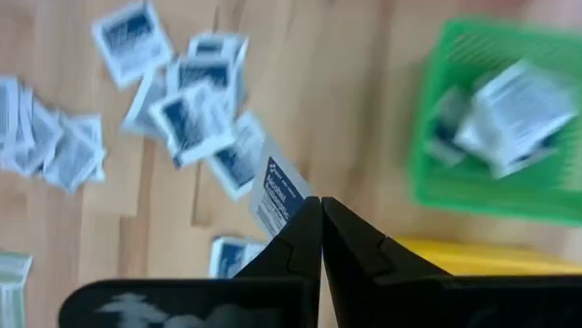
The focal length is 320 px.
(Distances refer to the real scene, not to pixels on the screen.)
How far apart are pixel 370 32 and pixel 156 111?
0.170 metres

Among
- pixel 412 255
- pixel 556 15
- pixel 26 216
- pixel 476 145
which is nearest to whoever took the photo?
pixel 412 255

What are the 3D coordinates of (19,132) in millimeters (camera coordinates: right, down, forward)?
(-202, -23, 238)

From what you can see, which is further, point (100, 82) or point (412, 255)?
point (100, 82)

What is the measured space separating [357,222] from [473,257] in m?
0.180

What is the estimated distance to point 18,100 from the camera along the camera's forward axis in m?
0.239

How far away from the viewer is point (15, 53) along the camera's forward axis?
0.238 m

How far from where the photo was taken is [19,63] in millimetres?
239

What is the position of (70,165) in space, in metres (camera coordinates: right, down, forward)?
(-0.170, 0.001, 0.246)

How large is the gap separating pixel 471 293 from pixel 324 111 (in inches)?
8.47

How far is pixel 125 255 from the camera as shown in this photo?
260 millimetres

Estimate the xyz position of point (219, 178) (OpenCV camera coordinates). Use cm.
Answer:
(-5.6, 1.1, 25.0)

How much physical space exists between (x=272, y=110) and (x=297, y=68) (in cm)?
3.6

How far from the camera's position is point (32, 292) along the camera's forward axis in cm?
26.4

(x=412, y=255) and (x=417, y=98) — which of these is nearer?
(x=412, y=255)

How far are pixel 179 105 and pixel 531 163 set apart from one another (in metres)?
0.266

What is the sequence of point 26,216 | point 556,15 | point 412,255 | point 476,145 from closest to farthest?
point 412,255 < point 476,145 < point 556,15 < point 26,216

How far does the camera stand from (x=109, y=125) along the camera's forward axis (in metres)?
0.245

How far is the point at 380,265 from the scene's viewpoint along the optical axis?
0.062 metres

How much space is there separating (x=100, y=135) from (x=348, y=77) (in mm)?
195

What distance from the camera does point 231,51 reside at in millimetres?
236

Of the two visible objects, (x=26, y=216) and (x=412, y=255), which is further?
(x=26, y=216)

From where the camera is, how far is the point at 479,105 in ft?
0.692
